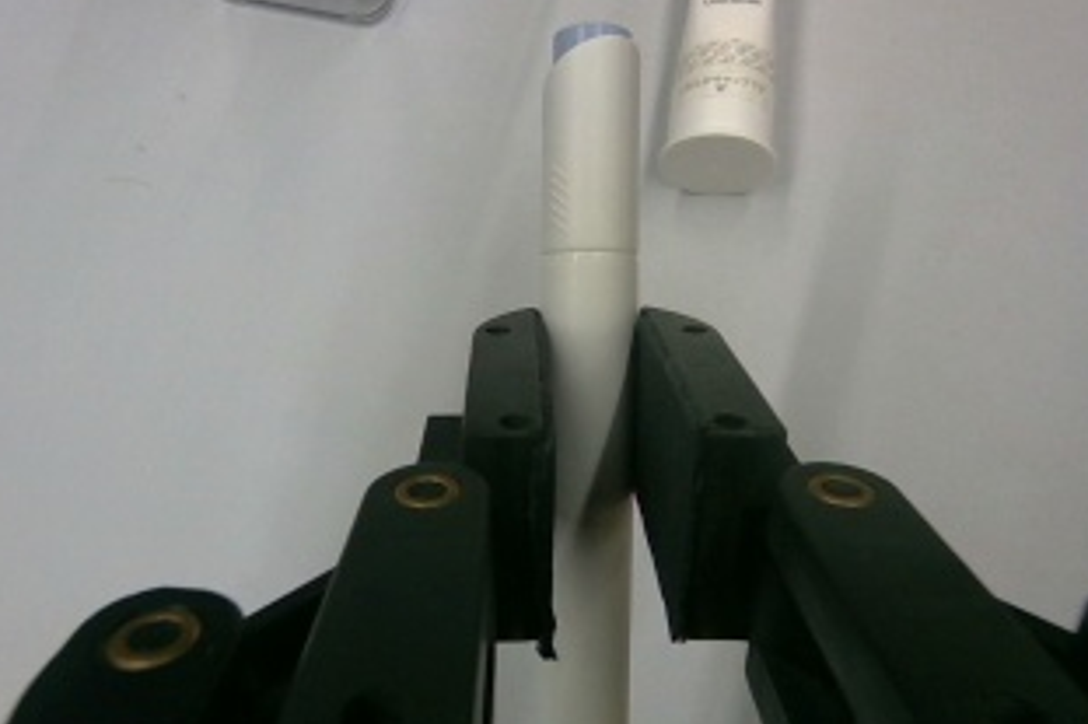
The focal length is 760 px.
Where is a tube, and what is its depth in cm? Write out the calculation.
Pixel: (718, 159)
Endpoints: (673, 90), (771, 90)
Span in the image = 771 - 673 = 98 px
Actual span ≈ 2.2 cm
Depth = focal length · actual span / span in the image = 760 · 2.2 / 98 = 17.1 cm
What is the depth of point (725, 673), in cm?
16.9
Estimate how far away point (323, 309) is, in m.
0.206
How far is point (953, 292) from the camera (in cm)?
17.6
